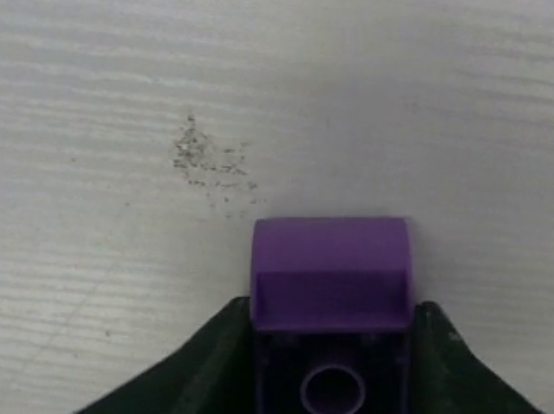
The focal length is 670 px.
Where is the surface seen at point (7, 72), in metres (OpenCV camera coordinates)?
(-0.053, -0.027, 0.139)

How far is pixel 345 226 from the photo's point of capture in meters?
0.14

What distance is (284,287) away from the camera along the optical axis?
0.432 feet

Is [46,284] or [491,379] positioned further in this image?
[46,284]

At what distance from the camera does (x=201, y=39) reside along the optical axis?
13.4 cm

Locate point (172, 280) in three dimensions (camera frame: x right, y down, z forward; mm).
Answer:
(-23, 16, 149)

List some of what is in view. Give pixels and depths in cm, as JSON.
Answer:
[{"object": "purple brick", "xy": [330, 267], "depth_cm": 13.2}]

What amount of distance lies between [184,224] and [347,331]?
4.3 cm

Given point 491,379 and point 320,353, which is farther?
point 320,353

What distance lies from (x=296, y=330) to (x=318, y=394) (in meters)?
0.02

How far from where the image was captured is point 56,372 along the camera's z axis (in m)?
0.16

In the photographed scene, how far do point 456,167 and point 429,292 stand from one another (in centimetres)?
2.9

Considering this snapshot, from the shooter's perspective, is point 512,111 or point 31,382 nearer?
point 512,111

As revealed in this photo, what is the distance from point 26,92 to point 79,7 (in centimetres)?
2.0

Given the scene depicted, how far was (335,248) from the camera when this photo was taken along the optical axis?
134 mm

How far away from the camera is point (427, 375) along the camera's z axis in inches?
3.88

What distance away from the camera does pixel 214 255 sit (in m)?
0.15

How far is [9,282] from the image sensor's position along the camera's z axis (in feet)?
0.50
